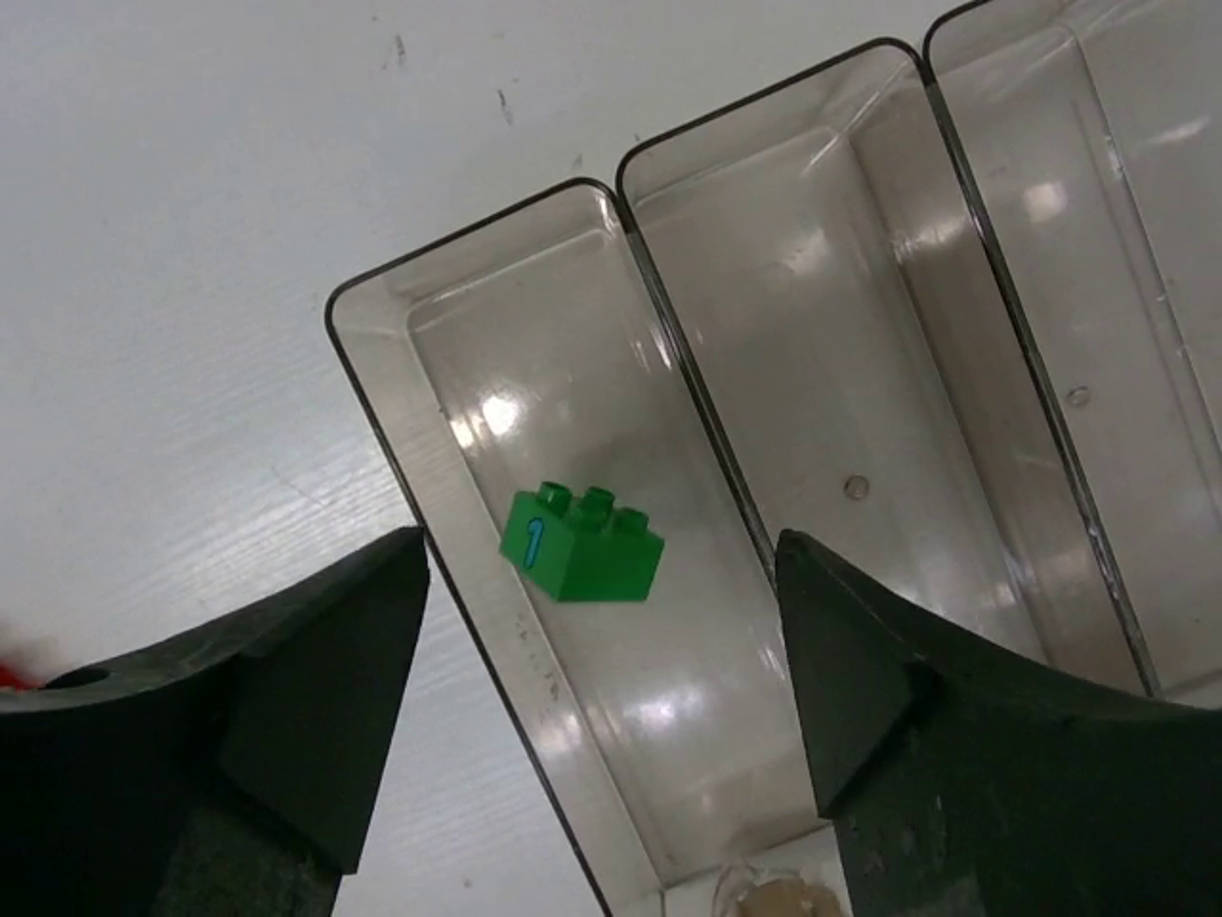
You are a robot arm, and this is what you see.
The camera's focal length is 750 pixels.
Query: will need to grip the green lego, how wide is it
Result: 4.9 cm
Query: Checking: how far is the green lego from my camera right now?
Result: 21.2 cm
